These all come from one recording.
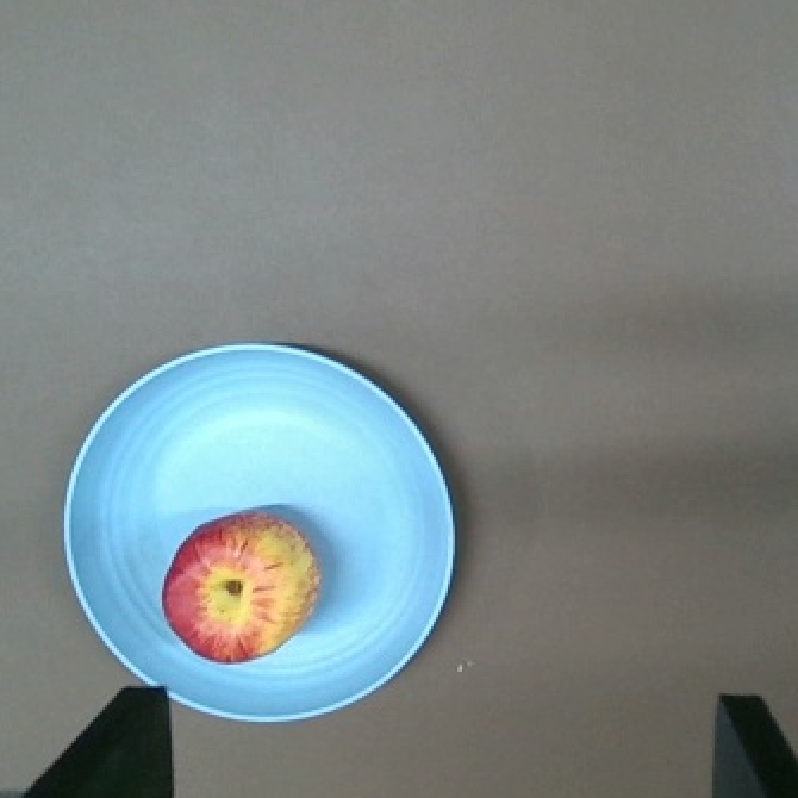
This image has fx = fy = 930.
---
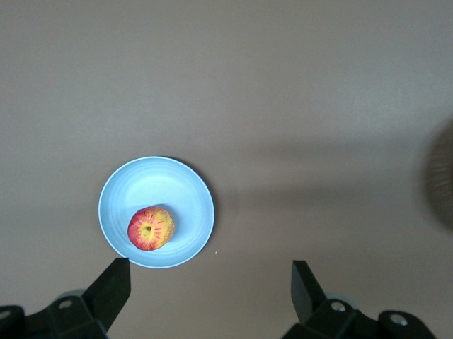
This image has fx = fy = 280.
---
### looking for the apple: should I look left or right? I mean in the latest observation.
left

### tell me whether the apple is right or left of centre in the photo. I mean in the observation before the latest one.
left

